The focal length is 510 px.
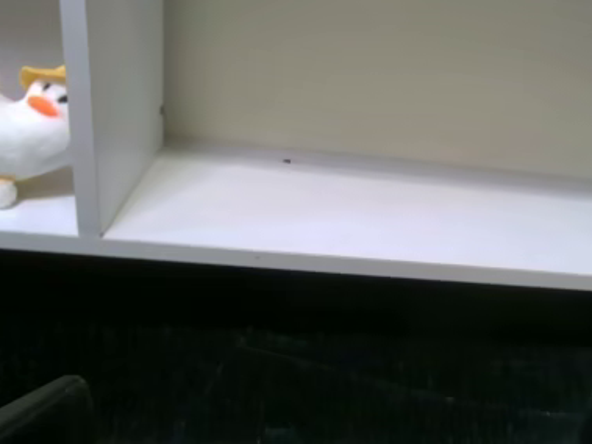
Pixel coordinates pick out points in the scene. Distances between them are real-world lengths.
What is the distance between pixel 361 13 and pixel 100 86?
24.7 centimetres

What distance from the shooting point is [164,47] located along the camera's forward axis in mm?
458

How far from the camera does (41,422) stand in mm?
83

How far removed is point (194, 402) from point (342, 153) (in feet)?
0.895

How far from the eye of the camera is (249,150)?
18.83 inches

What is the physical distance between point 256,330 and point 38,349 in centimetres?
14.9

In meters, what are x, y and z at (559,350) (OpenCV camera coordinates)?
(0.215, 0.105, 0.397)

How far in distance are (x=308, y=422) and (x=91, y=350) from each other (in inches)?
6.22

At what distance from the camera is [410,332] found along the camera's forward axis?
15.96 inches

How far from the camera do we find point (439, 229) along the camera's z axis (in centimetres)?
36.7

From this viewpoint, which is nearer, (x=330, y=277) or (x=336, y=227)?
(x=336, y=227)

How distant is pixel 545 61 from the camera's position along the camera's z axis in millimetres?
459

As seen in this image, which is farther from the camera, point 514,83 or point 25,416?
point 514,83

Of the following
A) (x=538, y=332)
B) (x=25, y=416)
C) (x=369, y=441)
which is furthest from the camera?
(x=538, y=332)

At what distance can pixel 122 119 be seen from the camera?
34.4 cm

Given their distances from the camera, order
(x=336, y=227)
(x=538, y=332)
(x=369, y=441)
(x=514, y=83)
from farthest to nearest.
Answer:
(x=514, y=83) → (x=538, y=332) → (x=336, y=227) → (x=369, y=441)

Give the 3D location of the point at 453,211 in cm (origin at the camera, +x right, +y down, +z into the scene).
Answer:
(12.6, -0.8, 39.7)

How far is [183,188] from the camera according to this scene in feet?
1.266

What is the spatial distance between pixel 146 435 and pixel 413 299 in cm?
24.9

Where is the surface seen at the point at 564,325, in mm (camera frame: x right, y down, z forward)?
(237, 92, 429)

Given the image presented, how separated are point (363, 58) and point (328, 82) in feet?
0.122

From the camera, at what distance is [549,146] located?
0.493 meters

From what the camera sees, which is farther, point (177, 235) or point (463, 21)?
point (463, 21)
